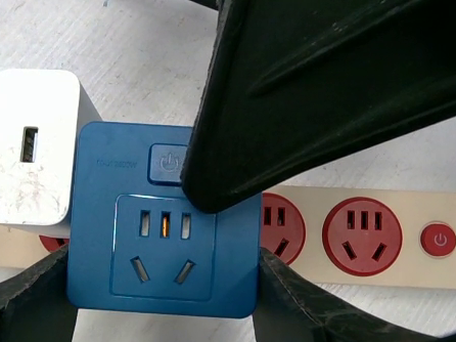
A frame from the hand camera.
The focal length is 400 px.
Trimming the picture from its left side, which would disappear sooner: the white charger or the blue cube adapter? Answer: the white charger
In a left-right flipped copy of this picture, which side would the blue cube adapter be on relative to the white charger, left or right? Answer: left
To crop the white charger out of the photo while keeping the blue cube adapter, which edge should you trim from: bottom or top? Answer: top
